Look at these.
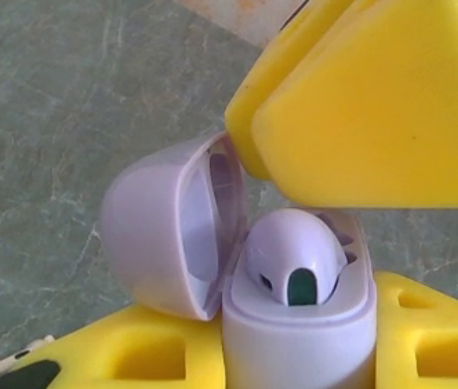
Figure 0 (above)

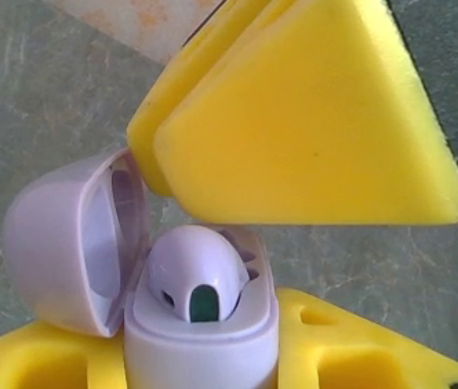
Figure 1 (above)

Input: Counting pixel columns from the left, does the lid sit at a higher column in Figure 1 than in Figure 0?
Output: no
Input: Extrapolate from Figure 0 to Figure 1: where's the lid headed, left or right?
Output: left
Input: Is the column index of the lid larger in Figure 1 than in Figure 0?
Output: no
